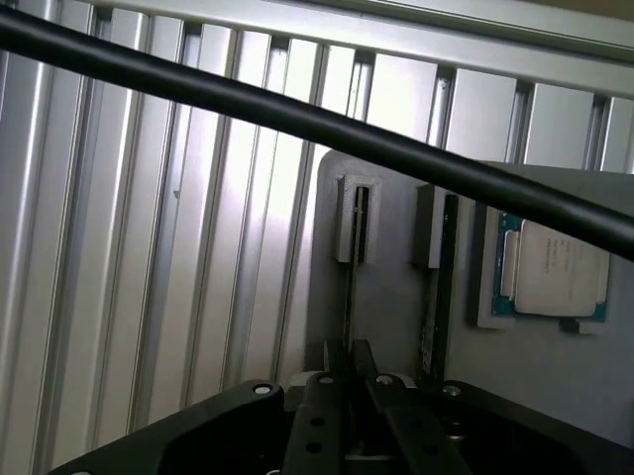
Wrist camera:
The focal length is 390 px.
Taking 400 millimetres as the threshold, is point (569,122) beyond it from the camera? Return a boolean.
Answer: false
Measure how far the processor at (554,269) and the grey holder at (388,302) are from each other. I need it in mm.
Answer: Somewhere around 72 millimetres.
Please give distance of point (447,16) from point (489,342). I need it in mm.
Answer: About 155 millimetres, straight-line.
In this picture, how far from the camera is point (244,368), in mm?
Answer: Roughly 182 millimetres from the viewpoint.
